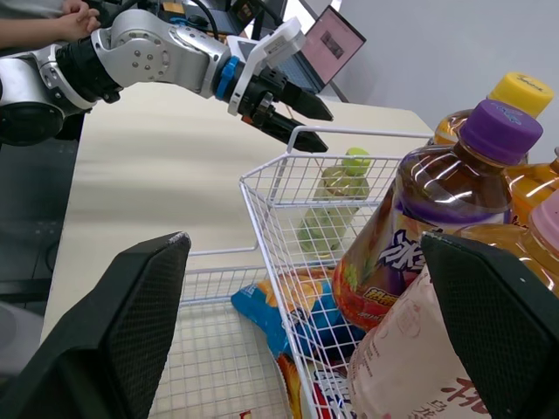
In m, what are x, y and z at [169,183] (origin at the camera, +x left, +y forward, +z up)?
(0.155, 0.473, 0.037)

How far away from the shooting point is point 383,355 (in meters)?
0.168

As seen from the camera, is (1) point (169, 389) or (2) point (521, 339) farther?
(1) point (169, 389)

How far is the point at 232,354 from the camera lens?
1.118ft

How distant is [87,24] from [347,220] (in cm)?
92.1

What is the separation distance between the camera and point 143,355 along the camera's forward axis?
0.068 m

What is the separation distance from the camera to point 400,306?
0.535ft

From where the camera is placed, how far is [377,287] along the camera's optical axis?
204mm

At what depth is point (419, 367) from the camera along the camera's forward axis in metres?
0.144

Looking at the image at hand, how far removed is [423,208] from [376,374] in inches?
3.44

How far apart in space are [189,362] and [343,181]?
0.255 meters

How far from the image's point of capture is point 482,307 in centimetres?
7.4

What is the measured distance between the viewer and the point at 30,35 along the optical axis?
0.878 meters

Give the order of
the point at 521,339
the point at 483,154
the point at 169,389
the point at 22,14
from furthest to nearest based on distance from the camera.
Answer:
the point at 22,14, the point at 169,389, the point at 483,154, the point at 521,339

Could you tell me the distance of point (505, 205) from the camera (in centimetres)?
16.3

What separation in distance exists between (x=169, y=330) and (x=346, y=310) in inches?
6.60

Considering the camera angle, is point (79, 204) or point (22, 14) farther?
point (22, 14)

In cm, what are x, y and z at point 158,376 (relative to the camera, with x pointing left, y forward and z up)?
(2.8, 7.6, -3.7)

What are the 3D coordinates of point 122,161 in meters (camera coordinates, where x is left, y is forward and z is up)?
(0.227, 0.485, 0.071)

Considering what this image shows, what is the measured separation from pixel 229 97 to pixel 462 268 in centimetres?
33.7

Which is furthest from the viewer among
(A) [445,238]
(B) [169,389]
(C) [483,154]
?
(B) [169,389]

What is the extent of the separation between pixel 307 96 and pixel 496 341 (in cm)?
37.7
